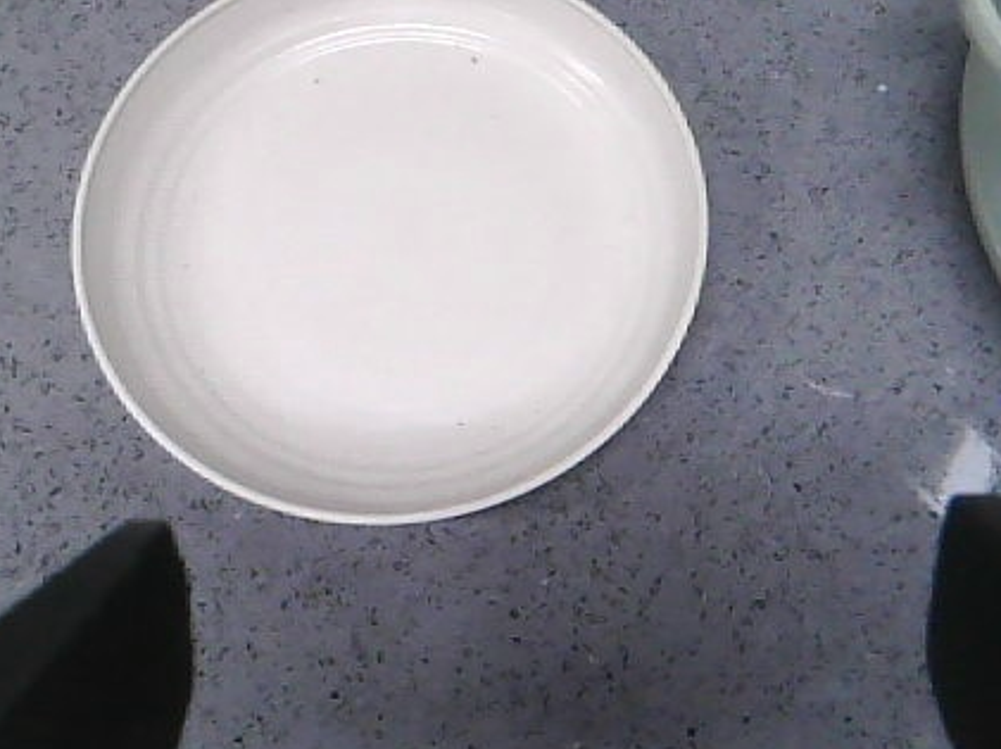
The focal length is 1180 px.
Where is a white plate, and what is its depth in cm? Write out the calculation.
Location: (391, 219)
Edges: (74, 236), (704, 236)
Span in the image = 704 - 74 = 630 px
Physical span ≈ 19.2 cm
Distance from the camera = focal length · physical span / span in the image = 1180 · 19.2 / 630 = 36.0 cm
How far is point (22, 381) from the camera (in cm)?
37.0
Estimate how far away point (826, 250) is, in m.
0.394
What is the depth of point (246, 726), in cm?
33.4
